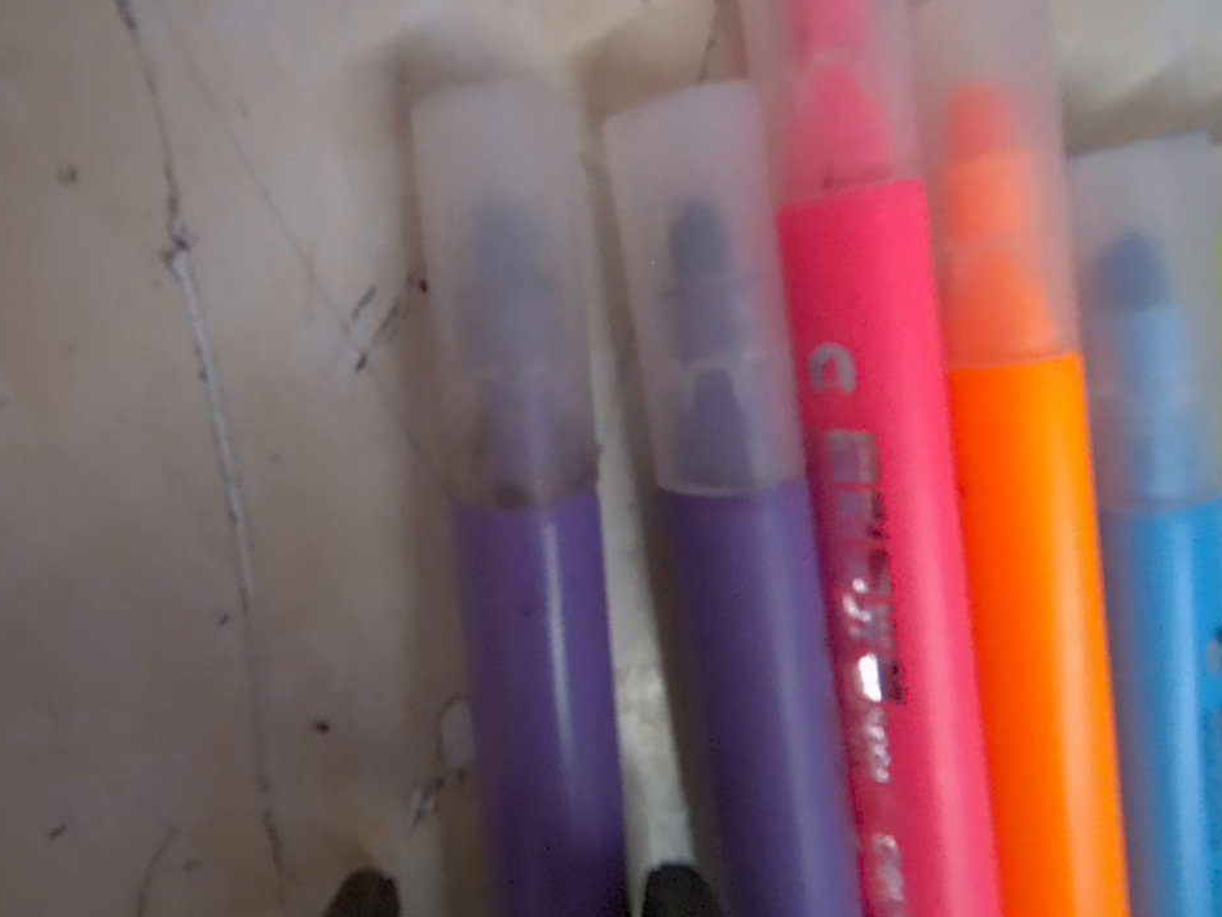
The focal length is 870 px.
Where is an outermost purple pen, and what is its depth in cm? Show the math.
Location: (538, 682)
Endpoints: (463, 654), (609, 640)
Size in the image = √((609 - 463)² + (654 - 640)²) = 147 px
Real size ≈ 1.4 cm
Depth = focal length × real size / size in the image = 870 × 1.4 / 147 = 8.3 cm
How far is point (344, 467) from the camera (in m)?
0.091
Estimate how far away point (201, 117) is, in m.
0.085
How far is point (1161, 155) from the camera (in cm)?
9.1
